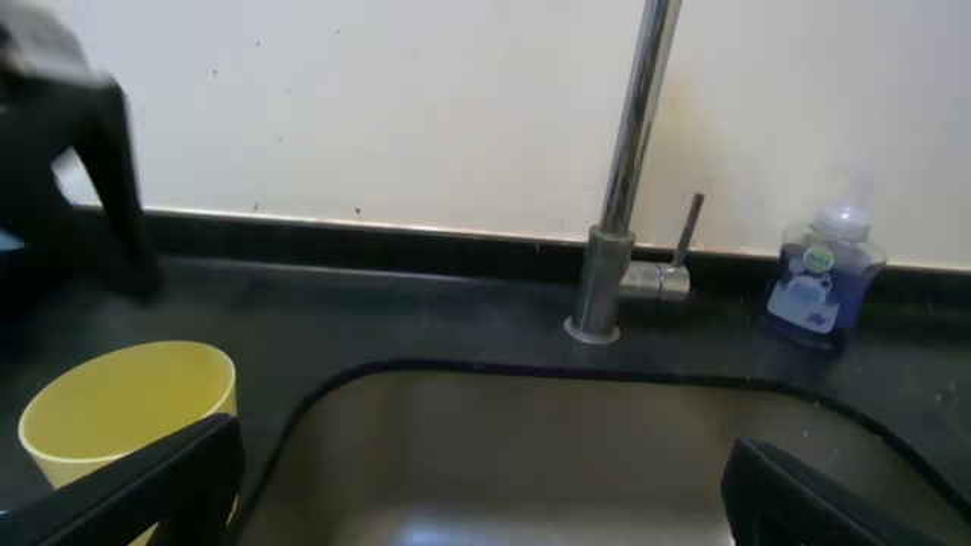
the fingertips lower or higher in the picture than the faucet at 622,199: lower
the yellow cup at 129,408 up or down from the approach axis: down
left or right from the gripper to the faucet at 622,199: right
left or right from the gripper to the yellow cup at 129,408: left
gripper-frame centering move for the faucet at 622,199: 100 mm to the right, 49 mm down
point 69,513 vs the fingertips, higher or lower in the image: lower
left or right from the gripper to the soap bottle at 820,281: right
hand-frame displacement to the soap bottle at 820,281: 287 mm to the right, 130 mm down, 313 mm forward
